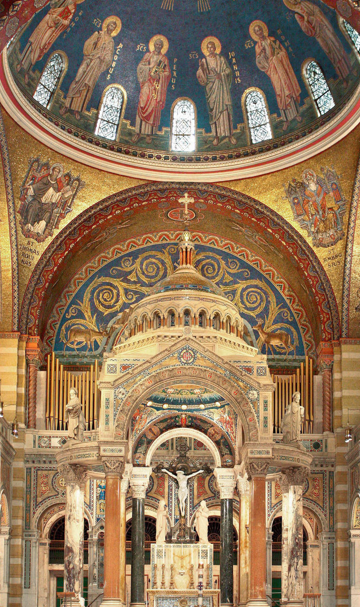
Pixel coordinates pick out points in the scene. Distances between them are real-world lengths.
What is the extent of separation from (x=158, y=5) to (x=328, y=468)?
18.1 metres

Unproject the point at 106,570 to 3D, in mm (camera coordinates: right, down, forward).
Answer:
(-2176, 7901, 31181)

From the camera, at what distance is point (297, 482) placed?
33982mm

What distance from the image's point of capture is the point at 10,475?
127 ft

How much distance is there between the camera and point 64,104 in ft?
125

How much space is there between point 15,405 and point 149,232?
29.0 ft

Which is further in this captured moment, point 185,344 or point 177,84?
point 177,84

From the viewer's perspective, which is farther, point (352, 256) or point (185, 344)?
point (352, 256)

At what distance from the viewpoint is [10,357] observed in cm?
3914

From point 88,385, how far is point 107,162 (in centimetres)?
868

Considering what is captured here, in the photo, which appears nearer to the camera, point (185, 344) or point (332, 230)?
point (185, 344)

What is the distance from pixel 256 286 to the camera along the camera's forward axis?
42194 millimetres

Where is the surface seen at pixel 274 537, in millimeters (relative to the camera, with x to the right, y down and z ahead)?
(3723, 9198, 41383)

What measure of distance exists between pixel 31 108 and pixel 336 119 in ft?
34.7

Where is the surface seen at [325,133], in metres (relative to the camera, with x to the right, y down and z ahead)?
(5.14, -6.00, 36.97)

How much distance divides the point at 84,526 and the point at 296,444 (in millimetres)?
11018

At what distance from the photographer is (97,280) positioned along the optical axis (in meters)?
42.1

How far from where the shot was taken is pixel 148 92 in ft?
129

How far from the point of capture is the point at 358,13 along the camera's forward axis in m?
26.2

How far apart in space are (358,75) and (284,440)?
1248cm

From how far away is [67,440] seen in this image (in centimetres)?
3736
